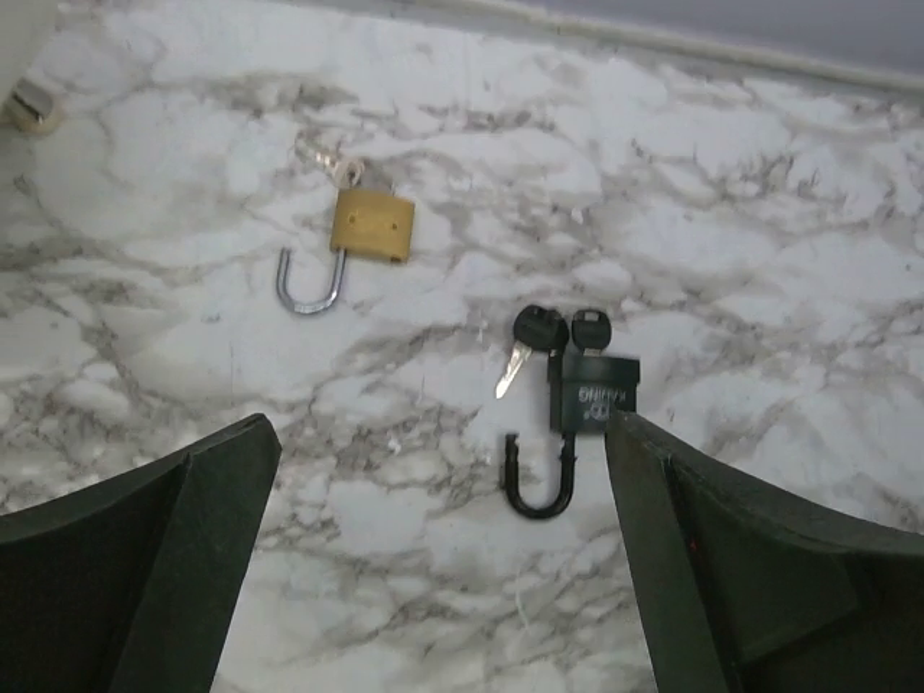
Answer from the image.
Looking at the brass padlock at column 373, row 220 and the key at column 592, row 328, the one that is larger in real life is the brass padlock.
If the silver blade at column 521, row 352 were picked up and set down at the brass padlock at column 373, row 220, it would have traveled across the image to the left.
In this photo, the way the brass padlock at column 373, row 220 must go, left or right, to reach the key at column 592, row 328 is right.
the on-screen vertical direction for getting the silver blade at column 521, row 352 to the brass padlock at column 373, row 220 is up
